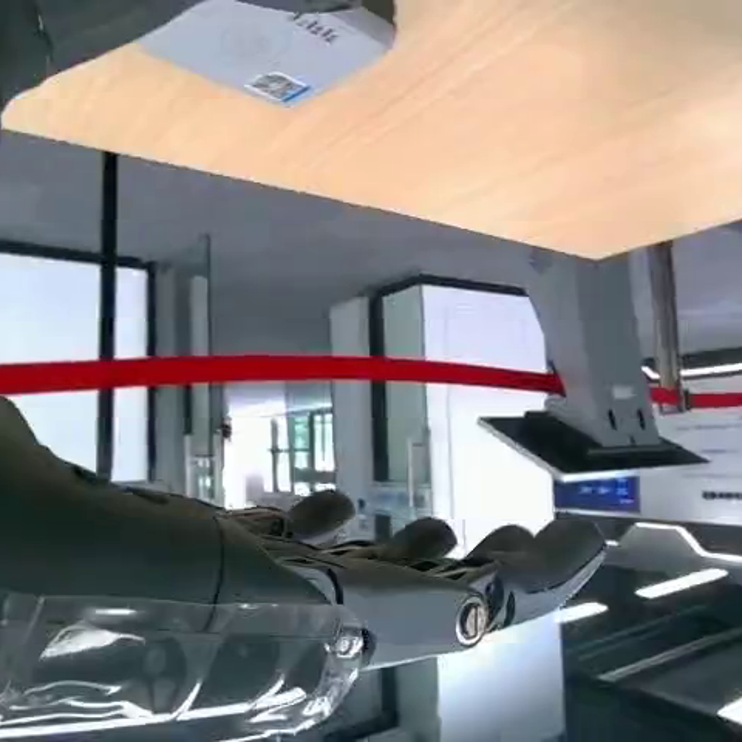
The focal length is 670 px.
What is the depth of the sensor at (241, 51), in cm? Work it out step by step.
True size: about 10.5 cm
Opposite edges: (141, 45), (375, 60)
Apparent size = sqrt((375 - 141)^2 + (60 - 45)^2) = 234 px
Distance = focal length * true size / apparent size = 670 * 10.5 / 234 = 30.1 cm
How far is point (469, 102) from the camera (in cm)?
41.6
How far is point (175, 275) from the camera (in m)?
3.40
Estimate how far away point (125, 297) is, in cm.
323.9
